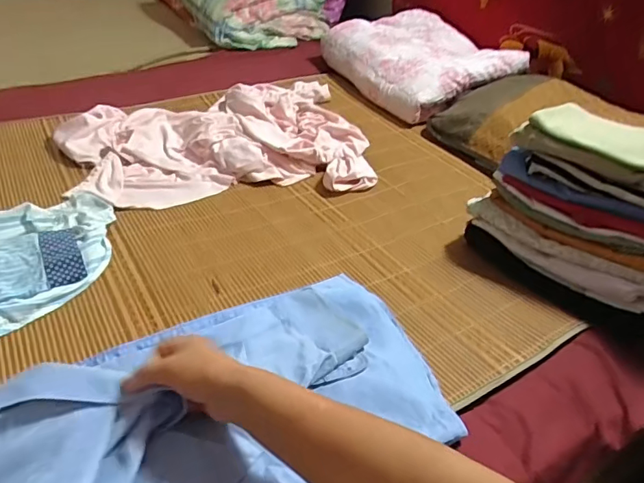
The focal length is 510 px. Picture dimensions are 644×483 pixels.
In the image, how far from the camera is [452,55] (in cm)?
128.8

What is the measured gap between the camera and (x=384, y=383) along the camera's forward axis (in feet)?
1.870

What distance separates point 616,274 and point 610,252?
39 millimetres

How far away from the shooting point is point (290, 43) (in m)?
1.561

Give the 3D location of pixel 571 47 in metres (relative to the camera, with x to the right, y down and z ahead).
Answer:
(0.603, -0.469, 1.224)

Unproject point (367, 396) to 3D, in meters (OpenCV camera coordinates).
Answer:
(0.050, 0.171, 0.559)

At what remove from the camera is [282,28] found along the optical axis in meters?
1.577

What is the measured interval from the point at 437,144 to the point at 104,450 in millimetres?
920

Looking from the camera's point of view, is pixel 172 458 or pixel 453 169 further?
pixel 453 169

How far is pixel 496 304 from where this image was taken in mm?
699

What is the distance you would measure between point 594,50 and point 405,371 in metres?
0.986

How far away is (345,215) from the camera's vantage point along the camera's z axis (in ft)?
2.919

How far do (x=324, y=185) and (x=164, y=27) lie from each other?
993 mm

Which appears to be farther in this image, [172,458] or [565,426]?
[565,426]

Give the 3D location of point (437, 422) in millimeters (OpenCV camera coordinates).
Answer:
(119, 186, 520)

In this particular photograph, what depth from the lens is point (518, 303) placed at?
69.9cm

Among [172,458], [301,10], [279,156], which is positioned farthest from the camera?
[301,10]

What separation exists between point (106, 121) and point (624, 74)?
1.116 metres

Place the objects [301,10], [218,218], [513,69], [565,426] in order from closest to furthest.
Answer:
[565,426], [218,218], [513,69], [301,10]

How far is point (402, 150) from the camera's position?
114.1 centimetres

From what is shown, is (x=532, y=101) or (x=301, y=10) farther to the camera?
(x=301, y=10)

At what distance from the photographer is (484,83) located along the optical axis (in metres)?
1.239

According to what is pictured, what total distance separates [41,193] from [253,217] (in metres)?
0.368
